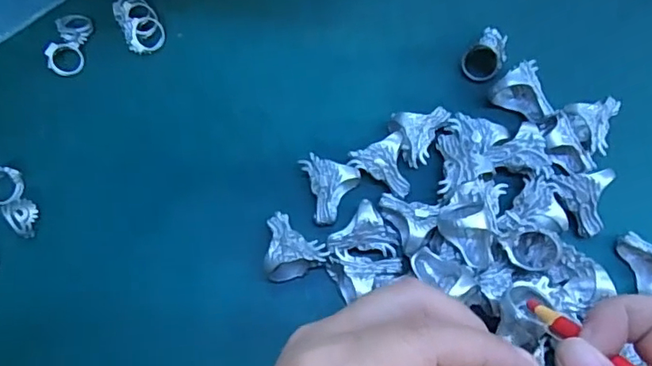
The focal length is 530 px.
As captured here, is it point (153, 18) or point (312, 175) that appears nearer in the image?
point (312, 175)

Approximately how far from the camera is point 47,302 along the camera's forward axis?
297mm

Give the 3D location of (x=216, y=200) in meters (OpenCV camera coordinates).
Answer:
(-0.064, 0.011, 0.310)

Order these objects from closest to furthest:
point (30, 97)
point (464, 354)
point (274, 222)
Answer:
point (464, 354)
point (274, 222)
point (30, 97)

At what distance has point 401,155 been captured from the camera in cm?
31.4

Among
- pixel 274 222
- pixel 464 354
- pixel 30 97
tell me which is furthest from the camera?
pixel 30 97

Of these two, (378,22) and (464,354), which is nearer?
(464,354)

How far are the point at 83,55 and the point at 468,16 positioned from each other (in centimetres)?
24.8

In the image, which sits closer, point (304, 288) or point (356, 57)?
point (304, 288)

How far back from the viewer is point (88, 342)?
11.42 inches

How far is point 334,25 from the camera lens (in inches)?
13.48

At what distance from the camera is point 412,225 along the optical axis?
28.2 cm

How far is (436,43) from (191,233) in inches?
7.57

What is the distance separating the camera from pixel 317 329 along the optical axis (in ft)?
0.640

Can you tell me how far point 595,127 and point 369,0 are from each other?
0.160 metres

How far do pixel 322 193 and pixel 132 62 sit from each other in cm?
15.1

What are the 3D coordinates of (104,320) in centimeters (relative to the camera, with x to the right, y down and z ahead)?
(-12.4, 7.7, 29.4)

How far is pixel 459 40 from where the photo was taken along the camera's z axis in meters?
0.336

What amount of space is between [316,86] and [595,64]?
17.6 cm

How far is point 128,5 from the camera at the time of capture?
1.088 feet

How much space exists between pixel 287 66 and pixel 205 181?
0.090 meters

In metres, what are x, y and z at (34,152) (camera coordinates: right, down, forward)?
(-0.177, -0.019, 0.320)

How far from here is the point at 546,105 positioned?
30.8 centimetres
